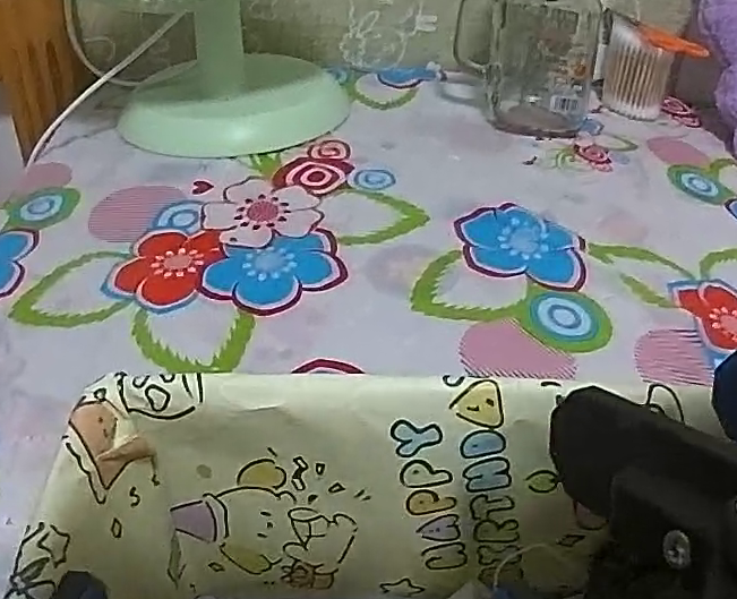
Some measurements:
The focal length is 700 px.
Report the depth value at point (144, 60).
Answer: 0.584 m
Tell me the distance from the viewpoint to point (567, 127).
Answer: 0.501 m
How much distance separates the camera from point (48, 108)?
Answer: 0.566 m
